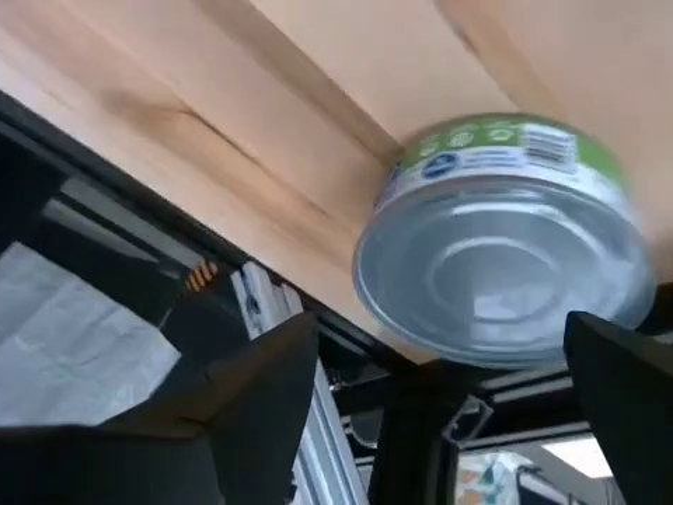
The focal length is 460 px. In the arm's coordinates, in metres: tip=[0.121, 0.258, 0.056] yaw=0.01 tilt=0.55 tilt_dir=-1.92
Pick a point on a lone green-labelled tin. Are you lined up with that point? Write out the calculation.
Lone green-labelled tin: pixel (509, 246)
Spot straight below the gripper: (465, 241)
Error right in the image ≈ 0.013 m
Error up in the image ≈ 0.001 m
Image right, in the arm's axes = (cos(yaw), sin(yaw)) = (cos(0.01), sin(0.01)) = (1.000, 0.010)
Image up, in the arm's axes = (-sin(yaw), cos(yaw)) = (-0.010, 1.000)
Move = error right × image right + error up × image up = 0.013 × (1.000, 0.010) + 0.001 × (-0.010, 1.000) = (0.013, 0.001) m
New position = tip + move = (0.121, 0.258) + (0.013, 0.001) = (0.134, 0.259) m
Distance to move = √(0.013² + 0.001²) = 0.013 m
Lined up (within 0.02 m)? 0.013 < 0.02, so yes
